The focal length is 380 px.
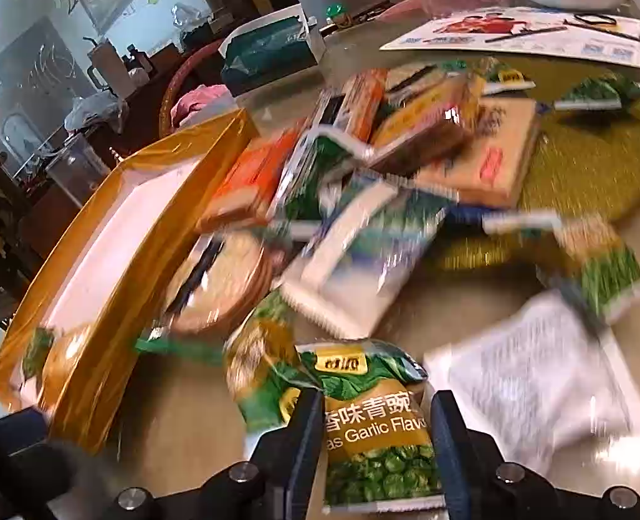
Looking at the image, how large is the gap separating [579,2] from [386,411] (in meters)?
0.56

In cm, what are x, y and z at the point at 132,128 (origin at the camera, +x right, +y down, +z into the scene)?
(-67.7, -47.4, 120.2)

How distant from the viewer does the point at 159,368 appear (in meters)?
0.26

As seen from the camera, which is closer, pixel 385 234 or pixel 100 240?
pixel 385 234

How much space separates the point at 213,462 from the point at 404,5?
713 mm

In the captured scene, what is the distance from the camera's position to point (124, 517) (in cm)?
5.9

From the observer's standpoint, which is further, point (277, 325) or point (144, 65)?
point (144, 65)

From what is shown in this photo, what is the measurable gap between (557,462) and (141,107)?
146.7cm

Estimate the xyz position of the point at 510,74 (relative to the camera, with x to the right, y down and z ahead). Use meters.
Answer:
(0.129, -0.138, 0.229)

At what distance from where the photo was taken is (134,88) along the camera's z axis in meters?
1.21

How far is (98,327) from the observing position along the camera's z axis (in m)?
0.20

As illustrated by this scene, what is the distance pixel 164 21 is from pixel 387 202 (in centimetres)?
158.0

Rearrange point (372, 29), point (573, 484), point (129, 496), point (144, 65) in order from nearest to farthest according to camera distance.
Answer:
1. point (129, 496)
2. point (573, 484)
3. point (372, 29)
4. point (144, 65)

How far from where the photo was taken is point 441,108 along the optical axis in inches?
7.21

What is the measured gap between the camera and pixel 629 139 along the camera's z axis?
0.18m

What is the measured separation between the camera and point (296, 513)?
70 millimetres

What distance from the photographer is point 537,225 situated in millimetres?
129

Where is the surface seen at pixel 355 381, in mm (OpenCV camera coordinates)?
(11, 40, 124)

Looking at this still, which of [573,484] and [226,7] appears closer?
[573,484]

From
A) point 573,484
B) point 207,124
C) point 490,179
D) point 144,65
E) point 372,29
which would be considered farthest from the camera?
point 144,65

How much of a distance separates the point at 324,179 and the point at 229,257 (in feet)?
0.23

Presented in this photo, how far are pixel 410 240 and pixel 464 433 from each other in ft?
0.32

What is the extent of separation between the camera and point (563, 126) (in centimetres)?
21.6
